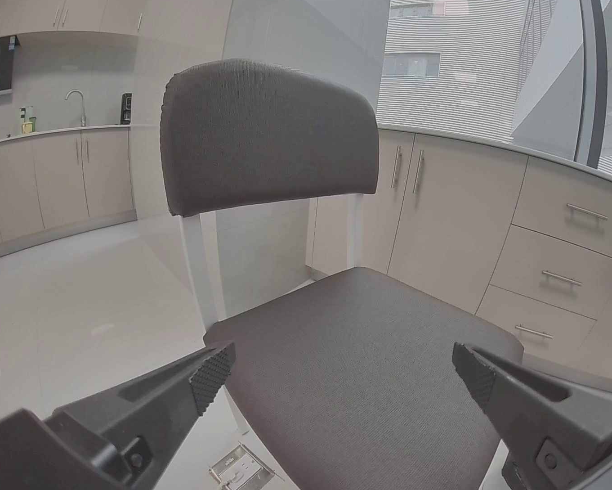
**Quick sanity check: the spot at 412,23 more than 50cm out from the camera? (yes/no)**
Yes.

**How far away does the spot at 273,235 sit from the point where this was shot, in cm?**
93.5

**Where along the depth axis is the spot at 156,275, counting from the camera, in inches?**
49.5

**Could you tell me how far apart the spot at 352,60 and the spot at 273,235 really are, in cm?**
88.5

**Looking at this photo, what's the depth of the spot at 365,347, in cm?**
29.0

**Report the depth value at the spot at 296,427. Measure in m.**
0.192

